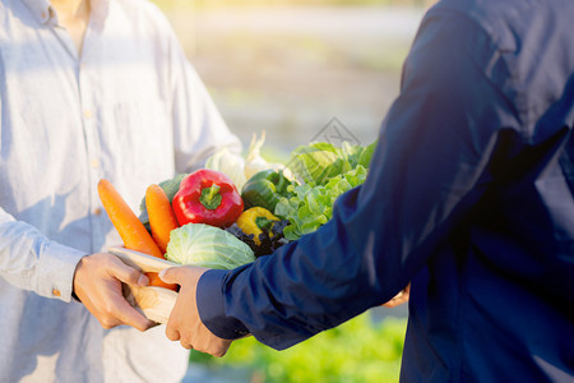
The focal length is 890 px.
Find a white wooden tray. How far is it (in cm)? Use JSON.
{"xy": [147, 294], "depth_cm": 113.7}
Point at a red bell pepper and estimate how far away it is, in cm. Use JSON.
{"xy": [207, 199], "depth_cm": 120.0}
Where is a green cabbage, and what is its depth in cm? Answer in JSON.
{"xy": [207, 247], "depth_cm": 114.2}
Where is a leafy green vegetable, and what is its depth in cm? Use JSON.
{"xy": [315, 203], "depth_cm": 116.4}
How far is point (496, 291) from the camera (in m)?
0.916
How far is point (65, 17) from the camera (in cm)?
133.3
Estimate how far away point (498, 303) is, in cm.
91.4
